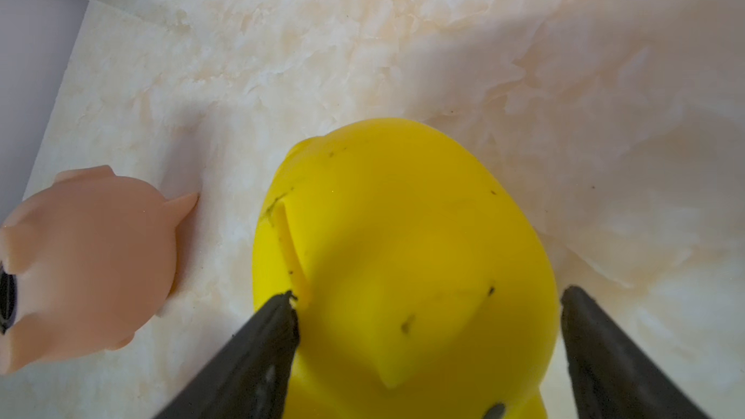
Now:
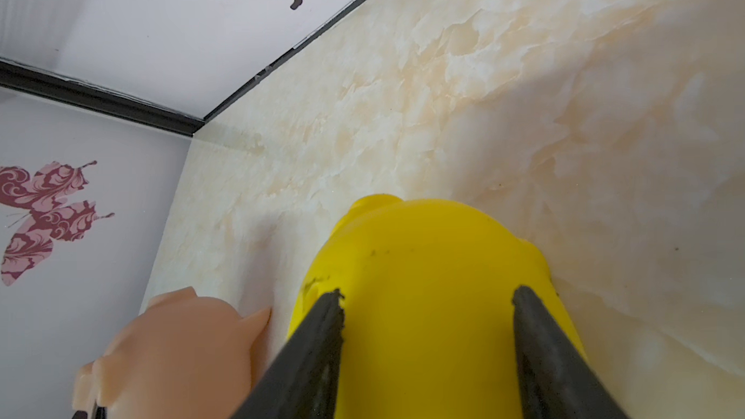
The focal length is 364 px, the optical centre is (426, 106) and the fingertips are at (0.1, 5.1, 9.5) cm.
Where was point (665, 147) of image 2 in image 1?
[604, 104]
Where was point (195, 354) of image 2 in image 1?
[118, 232]
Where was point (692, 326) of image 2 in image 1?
[591, 245]
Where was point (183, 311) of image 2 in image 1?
[99, 189]
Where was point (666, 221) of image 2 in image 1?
[590, 165]
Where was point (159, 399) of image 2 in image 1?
[78, 271]
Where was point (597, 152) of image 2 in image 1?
[546, 98]
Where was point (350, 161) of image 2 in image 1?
[296, 62]
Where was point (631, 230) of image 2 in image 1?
[560, 167]
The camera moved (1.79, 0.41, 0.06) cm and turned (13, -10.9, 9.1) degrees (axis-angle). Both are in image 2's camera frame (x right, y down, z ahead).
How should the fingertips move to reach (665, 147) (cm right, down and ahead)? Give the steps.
Same point in image 1: (604, 104)
Lens distortion: small
Without the rotation = (604, 104) rotated by (-13, 10.9, -9.1) degrees = (708, 154)
Shift in x = 708 - 665 = 43 px
Pixels from centre = 708 - 426 = 282 px
Depth = (focal length * move right - pixels from centre * move ahead) / shift = (364 * 1.79 - 282 * 0.06) / 43 = (651.56 - 16.92) / 43 = 634.64 / 43 = 14.8 cm
Right of the camera = (x - centre x) * depth / focal length = (665 - 426) * 14.8 / 364 = 9.7 cm
Down from the camera = (y - centre y) * depth / focal length = (147 - 106) * 14.8 / 364 = 1.7 cm
From the fingertips = (right, down, depth) - fingertips = (9.7, 1.7, 14.8) - (0.1, 5.1, 9.5) = (9.6, -3.4, 5.3) cm
Is that point where the fingertips would close? no
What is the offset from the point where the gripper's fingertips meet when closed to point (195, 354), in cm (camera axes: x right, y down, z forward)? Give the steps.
Same point in image 1: (118, 232)
Lens distortion: small
Without the rotation = (118, 232) rotated by (-13, 10.9, -9.1) degrees = (222, 353)
Shift in x = 222 - 195 = 27 px
Pixels from centre = 222 - 426 = -204 px
Depth = (focal length * move right - pixels from centre * move ahead) / shift = (364 * 1.79 - (-204) * 0.06) / 27 = (651.56 - (-12.24)) / 27 = 663.8 / 27 = 24.6 cm
Right of the camera ~ -15.6 cm
Down from the camera ~ 15.7 cm
From the fingertips = (right, down, depth) - fingertips = (-15.6, 15.7, 24.6) - (0.1, 5.1, 9.5) = (-15.7, 10.6, 15.1) cm
Is that point where the fingertips would close? no
